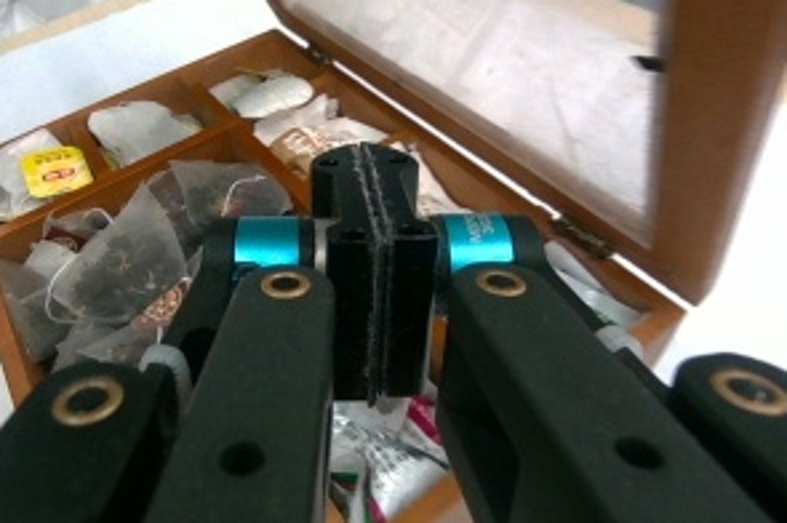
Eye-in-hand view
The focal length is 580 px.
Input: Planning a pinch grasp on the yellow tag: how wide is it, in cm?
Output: 2.7 cm.
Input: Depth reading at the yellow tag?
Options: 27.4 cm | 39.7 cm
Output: 27.4 cm
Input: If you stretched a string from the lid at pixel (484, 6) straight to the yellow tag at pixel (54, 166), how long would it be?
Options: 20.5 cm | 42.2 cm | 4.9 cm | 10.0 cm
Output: 20.5 cm
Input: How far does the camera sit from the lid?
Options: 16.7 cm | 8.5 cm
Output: 16.7 cm
